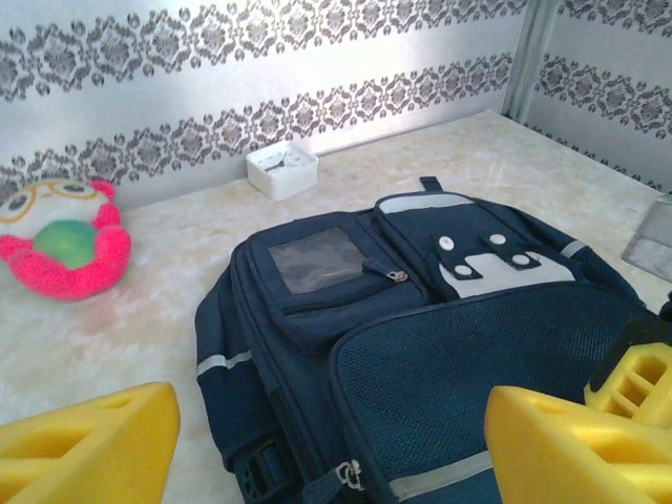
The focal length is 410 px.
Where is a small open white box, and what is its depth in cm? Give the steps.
Position in the image: (281, 169)
Opposite edges: (249, 181), (318, 158)
Size in the image = sqrt((318 - 249)^2 + (181 - 158)^2) = 73 px
Physical size ≈ 10.9 cm
Depth = focal length * physical size / size in the image = 410 * 10.9 / 73 = 61.2 cm
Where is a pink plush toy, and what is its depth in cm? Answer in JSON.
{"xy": [58, 248], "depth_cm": 43.2}
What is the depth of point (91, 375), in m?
0.389
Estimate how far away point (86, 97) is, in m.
0.497
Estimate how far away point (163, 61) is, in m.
0.514
